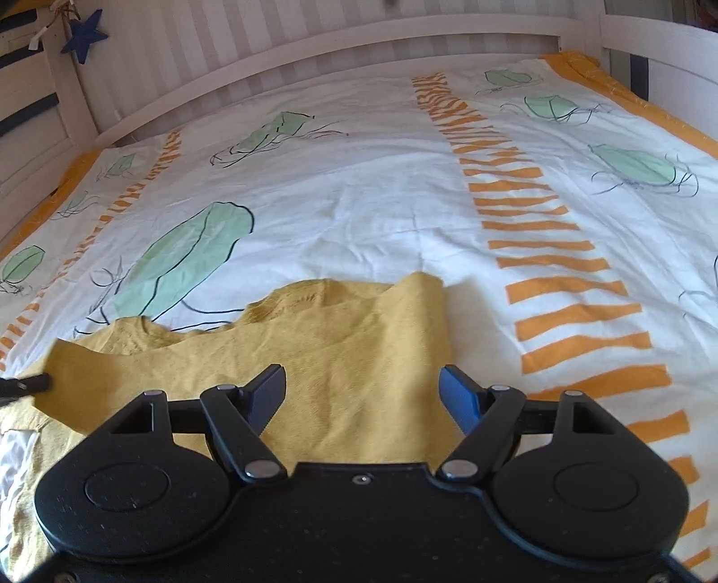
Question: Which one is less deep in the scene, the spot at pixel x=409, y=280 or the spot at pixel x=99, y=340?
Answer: the spot at pixel x=409, y=280

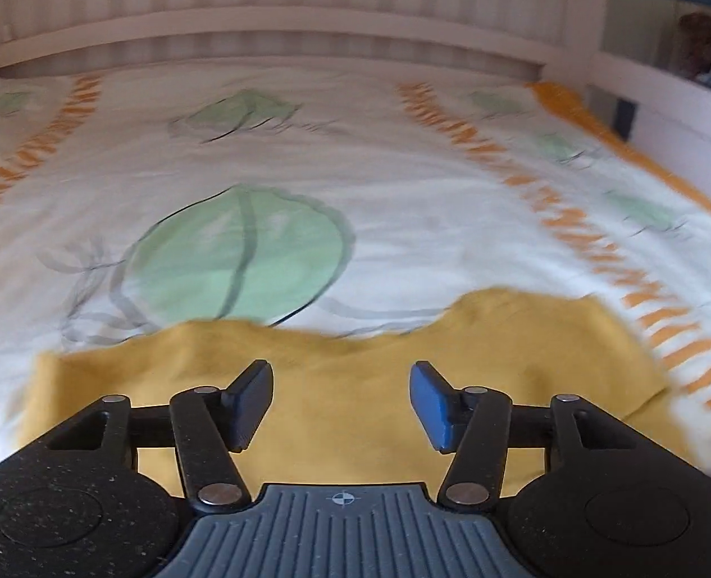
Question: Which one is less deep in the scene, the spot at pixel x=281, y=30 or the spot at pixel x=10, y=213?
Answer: the spot at pixel x=10, y=213

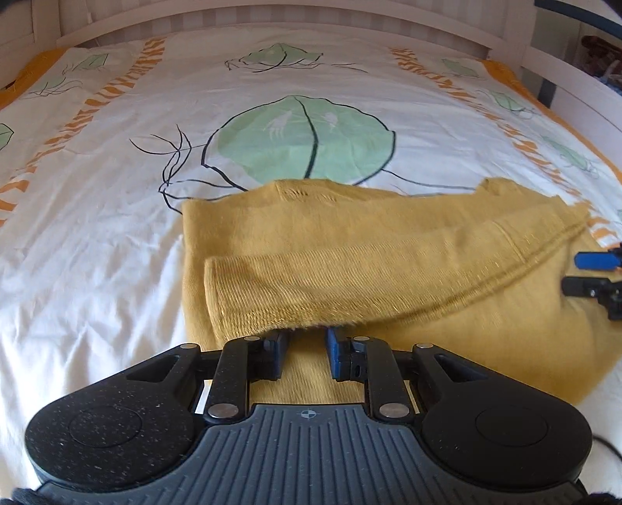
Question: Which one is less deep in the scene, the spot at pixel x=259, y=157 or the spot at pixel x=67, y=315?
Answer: the spot at pixel x=67, y=315

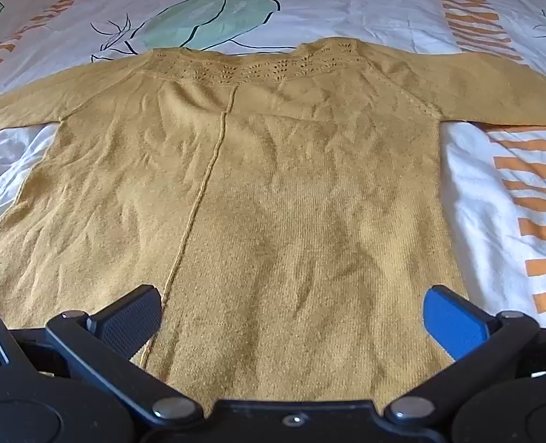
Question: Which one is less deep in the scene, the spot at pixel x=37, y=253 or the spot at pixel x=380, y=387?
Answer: the spot at pixel x=380, y=387

